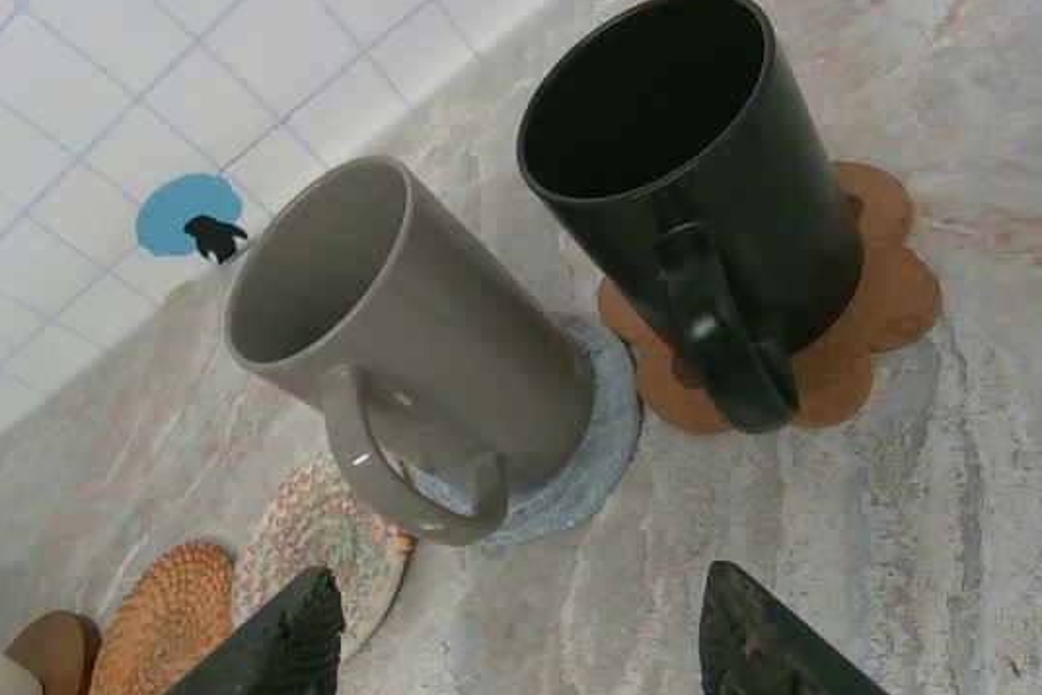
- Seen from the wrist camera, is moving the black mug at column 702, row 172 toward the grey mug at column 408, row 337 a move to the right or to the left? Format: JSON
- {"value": "left"}
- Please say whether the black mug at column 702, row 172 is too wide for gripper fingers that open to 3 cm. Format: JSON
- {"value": true}
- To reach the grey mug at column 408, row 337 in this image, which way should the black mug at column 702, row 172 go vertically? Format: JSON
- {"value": "down"}
